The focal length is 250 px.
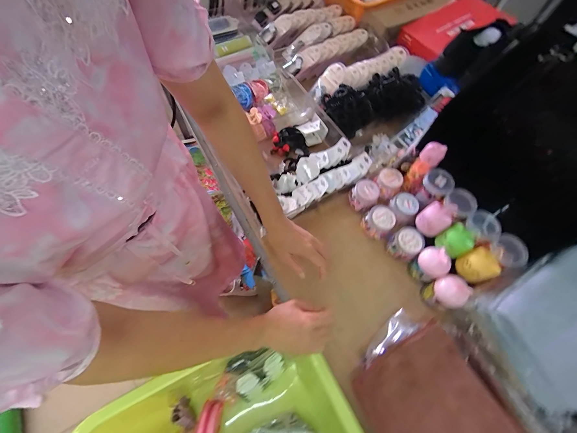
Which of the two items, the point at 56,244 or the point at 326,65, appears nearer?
the point at 56,244

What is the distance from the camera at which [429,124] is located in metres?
0.65

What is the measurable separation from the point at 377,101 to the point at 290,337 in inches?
24.57

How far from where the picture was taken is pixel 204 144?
656 mm

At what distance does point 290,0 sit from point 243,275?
3.413 ft

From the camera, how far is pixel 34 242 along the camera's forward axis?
0.16 m

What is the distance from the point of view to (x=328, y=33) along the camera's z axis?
826 millimetres

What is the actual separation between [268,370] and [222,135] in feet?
1.63

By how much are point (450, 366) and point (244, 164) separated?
0.46 meters

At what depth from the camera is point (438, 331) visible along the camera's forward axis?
428mm

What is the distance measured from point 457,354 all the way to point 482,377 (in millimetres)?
47

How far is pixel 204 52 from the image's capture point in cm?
26.4

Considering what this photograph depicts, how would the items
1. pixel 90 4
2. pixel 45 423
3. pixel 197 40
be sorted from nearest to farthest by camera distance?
pixel 90 4 < pixel 197 40 < pixel 45 423

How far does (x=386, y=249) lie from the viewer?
1.760 ft

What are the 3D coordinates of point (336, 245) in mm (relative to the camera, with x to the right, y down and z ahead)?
(107, 63, 555)

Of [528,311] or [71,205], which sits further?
[528,311]

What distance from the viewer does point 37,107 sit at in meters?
0.13

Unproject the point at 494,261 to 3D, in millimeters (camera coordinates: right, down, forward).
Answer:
(346, 75, 424)

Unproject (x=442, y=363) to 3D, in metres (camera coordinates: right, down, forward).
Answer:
(0.251, 0.240, 0.412)

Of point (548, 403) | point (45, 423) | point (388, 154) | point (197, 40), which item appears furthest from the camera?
point (45, 423)

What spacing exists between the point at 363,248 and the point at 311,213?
13.7 cm

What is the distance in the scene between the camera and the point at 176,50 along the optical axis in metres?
0.24

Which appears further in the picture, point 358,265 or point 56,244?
point 358,265
